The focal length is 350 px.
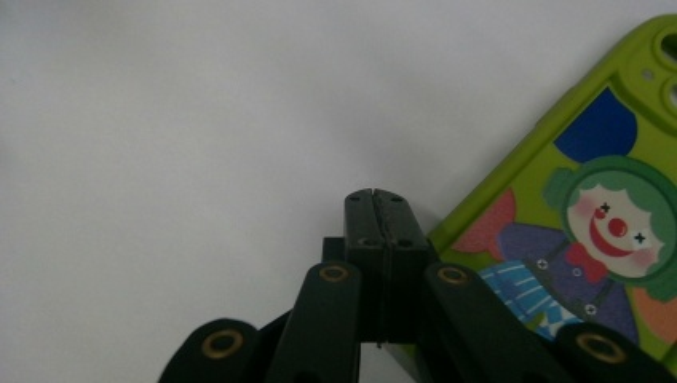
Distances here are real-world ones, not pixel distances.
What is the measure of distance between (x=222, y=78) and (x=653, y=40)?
16.3cm

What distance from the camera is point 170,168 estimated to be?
12.9cm

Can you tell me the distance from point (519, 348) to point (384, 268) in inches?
1.20

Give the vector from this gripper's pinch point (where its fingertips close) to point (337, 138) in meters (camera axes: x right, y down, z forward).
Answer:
(-0.009, -0.026, 0.017)

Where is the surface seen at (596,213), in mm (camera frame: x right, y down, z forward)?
(89, 8, 119)

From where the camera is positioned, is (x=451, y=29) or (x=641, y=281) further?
(x=451, y=29)

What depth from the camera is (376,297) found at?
0.076 meters

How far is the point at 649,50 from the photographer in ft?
0.421

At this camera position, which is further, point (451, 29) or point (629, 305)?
point (451, 29)

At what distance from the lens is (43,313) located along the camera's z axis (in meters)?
0.119

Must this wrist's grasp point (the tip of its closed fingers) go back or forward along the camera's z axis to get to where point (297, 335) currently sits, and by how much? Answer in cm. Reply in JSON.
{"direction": "back", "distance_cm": 5.9}

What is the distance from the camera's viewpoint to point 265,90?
135 millimetres

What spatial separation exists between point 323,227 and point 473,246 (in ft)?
0.171

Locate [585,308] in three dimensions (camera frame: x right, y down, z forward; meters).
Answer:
(0.081, 0.038, 0.112)

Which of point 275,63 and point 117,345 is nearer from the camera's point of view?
point 117,345

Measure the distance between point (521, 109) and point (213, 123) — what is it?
116mm

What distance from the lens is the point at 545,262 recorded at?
0.116 m

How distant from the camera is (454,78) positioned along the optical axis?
0.133m

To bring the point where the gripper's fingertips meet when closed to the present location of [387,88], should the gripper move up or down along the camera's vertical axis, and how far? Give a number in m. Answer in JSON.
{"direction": "up", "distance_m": 0.046}

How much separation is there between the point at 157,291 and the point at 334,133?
0.275 feet

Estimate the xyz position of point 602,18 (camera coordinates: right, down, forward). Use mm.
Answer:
(105, -69, 137)

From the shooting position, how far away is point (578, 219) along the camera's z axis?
0.389 feet

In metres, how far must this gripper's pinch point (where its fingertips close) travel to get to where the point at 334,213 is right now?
0.015

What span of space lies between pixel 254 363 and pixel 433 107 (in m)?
0.108

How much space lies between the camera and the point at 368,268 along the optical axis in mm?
75
